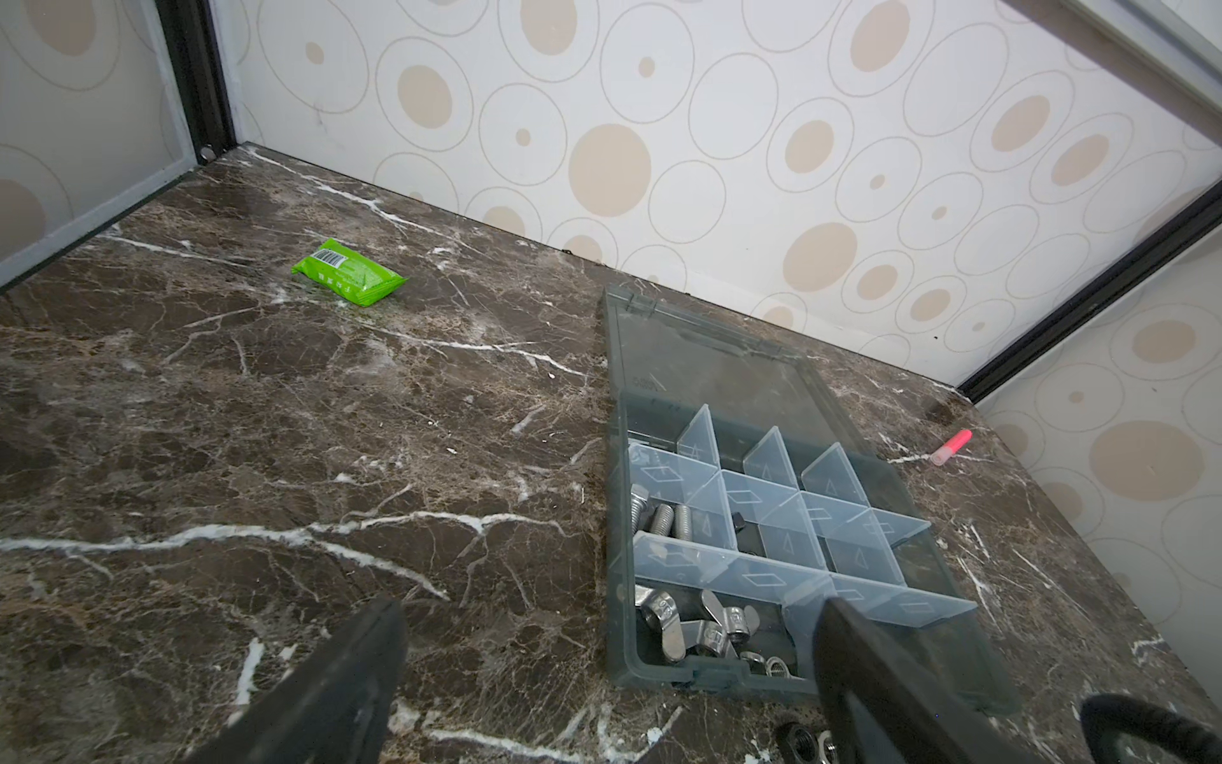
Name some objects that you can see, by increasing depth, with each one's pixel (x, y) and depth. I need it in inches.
clear plastic organizer box: [818, 547]; 12.3 in
metal cylinder: [639, 495]; 12.7 in
metal cylinder: [663, 520]; 12.9 in
metal cylinder: [683, 528]; 13.0 in
green packet: [362, 281]; 14.5 in

